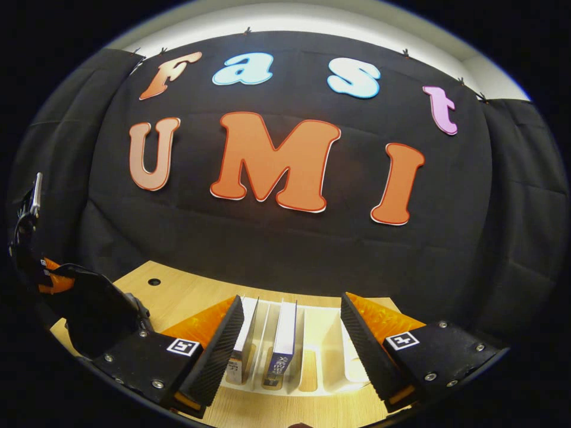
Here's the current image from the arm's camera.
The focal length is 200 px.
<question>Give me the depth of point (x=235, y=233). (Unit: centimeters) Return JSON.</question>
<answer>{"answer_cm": 59.7}</answer>
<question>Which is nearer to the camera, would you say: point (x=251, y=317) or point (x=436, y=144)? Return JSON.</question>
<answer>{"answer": "point (x=251, y=317)"}</answer>
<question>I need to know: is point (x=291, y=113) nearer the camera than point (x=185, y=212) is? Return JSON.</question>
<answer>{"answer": true}</answer>
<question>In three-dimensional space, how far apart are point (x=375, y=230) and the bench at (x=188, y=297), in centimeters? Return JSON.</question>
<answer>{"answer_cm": 68.2}</answer>
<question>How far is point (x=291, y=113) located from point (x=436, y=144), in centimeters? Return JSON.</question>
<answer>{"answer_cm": 51.0}</answer>
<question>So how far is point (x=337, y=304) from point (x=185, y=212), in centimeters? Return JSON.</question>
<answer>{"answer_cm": 66.0}</answer>
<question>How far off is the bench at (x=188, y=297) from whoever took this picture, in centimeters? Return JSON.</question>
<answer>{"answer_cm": 54.0}</answer>
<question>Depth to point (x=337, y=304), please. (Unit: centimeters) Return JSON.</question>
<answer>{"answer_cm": 60.9}</answer>
